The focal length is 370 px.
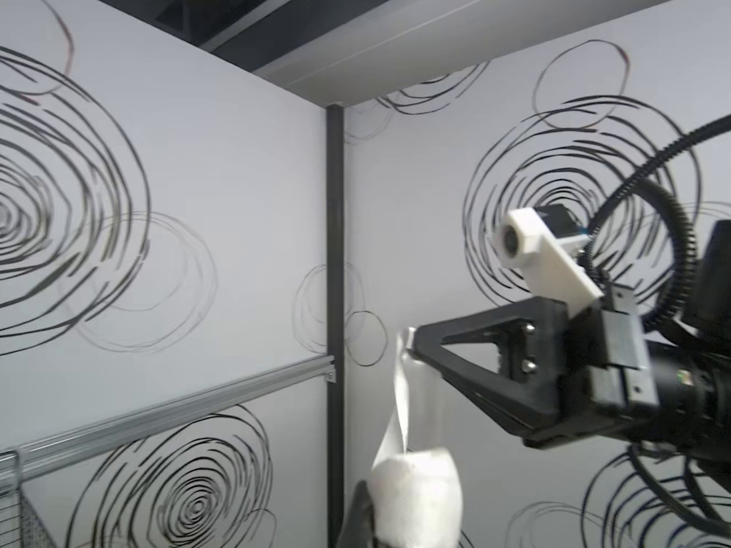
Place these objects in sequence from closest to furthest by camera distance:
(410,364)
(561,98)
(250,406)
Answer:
(410,364)
(561,98)
(250,406)

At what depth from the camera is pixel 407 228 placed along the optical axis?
72.1 cm

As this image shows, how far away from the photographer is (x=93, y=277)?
489 millimetres

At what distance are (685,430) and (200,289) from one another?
60.3 centimetres

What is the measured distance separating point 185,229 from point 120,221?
0.089 metres

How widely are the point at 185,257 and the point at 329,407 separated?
1.476 ft

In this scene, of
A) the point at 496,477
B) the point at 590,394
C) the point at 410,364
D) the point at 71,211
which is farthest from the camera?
the point at 496,477

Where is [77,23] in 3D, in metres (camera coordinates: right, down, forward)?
(-0.354, -0.289, 0.470)

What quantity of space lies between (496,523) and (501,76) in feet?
2.324

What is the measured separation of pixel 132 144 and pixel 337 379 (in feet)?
1.842

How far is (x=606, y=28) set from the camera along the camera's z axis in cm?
50.9

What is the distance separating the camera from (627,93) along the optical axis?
49.4cm

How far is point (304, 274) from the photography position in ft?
2.552

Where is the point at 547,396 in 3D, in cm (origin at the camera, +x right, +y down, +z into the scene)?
(9.2, 5.9, 18.1)

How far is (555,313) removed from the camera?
0.203 meters

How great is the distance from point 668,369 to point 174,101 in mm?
646

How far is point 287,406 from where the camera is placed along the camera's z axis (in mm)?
752

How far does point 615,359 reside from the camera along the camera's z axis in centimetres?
16.4

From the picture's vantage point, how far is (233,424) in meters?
0.659

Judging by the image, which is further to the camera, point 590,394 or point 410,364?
point 410,364

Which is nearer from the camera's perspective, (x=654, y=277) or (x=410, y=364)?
(x=410, y=364)

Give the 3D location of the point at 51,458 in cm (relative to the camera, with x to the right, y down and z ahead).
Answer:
(-37.4, 20.6, 44.0)

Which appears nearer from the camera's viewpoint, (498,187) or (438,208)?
(498,187)
